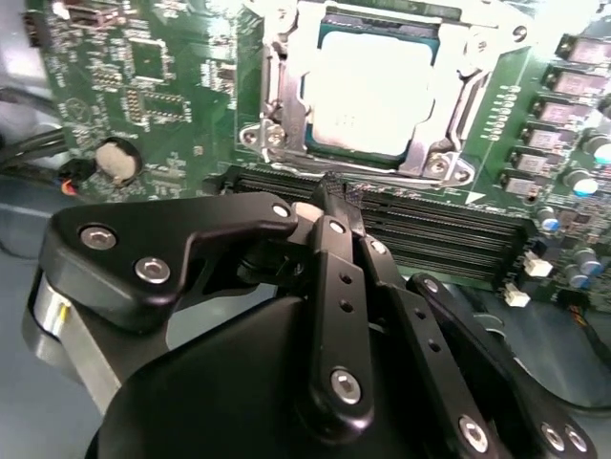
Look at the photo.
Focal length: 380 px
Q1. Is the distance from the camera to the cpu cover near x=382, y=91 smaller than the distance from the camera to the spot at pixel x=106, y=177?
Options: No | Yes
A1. Yes

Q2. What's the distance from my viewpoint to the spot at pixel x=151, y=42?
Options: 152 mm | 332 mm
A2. 152 mm

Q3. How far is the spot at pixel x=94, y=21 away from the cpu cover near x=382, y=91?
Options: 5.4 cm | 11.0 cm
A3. 11.0 cm

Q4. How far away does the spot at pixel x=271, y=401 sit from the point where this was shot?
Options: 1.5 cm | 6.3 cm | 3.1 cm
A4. 6.3 cm

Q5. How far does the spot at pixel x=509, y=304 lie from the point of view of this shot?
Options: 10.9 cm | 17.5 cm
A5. 17.5 cm

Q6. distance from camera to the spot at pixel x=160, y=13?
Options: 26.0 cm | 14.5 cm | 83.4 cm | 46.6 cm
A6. 14.5 cm

